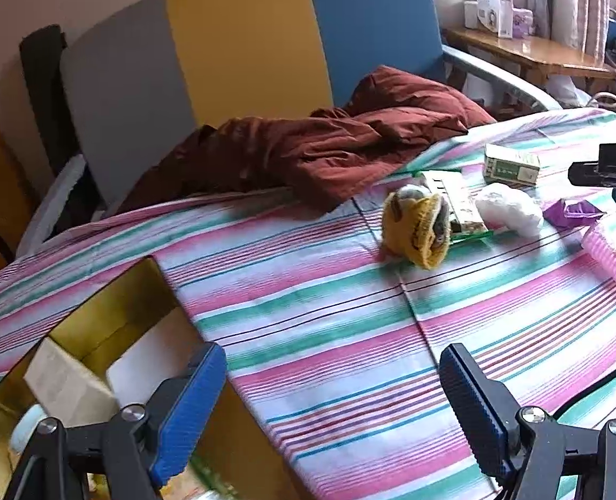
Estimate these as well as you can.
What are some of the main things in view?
Striped cloth, chair, gold box, dark red fabric, small items
Can you measure the gold tin at pixel (82, 337) to the spot at (130, 75), in cm? Digits only.
76.4
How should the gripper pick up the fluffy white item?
Close the fingers gently around its middle, since it looks soft and light.
How far does the gold tin at pixel (82, 337) lie from the point of view of this shot, in cm? Digits only.
26.1
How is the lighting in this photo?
Bright enough, with fairly even indoor light
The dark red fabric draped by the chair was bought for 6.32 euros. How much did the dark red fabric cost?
The dark red fabric cost 6.32 euros.
Give me the depth of the point at pixel (360, 337). Measure in cm. Digits only.
23.9
